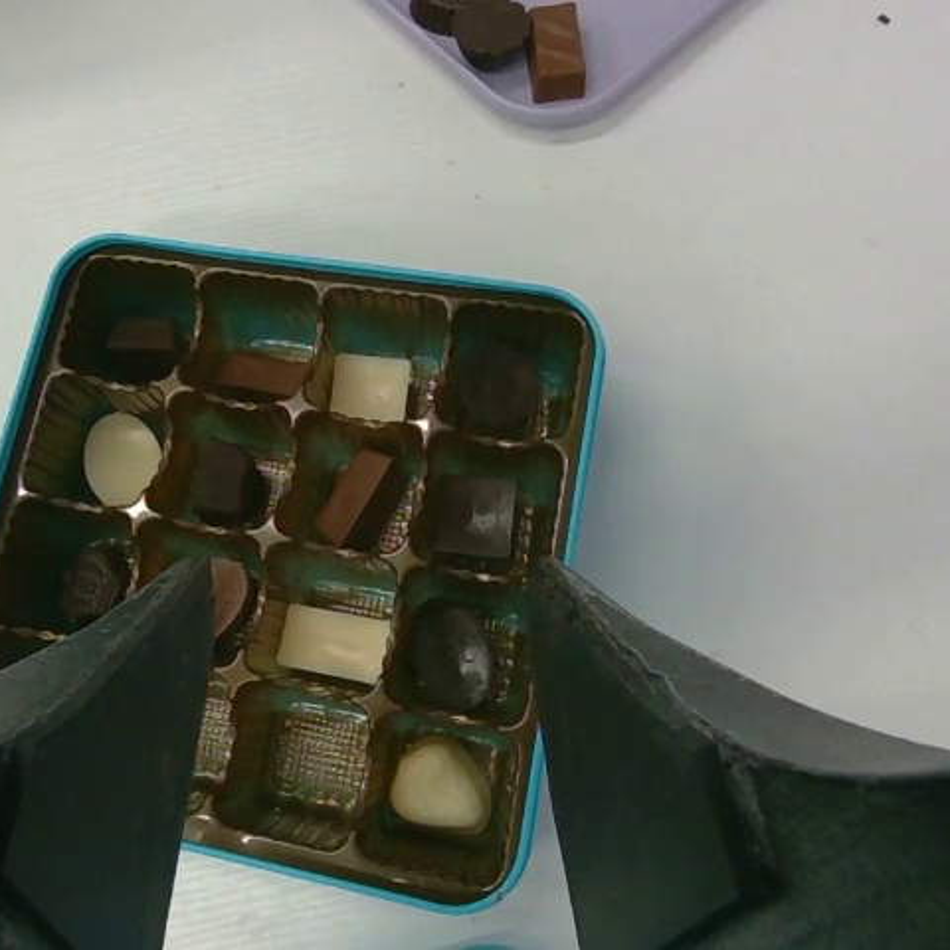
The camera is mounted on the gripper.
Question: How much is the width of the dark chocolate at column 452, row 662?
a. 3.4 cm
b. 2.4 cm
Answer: b.

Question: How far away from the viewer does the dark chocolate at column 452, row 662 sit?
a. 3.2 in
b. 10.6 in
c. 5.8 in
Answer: b.

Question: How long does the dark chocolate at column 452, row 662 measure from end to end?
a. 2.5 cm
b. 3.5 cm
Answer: b.

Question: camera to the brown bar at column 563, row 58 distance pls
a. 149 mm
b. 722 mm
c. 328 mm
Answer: c.

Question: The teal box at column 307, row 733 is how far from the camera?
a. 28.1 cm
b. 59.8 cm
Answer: a.

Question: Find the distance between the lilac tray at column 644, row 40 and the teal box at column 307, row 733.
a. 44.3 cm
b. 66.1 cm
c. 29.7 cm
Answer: c.

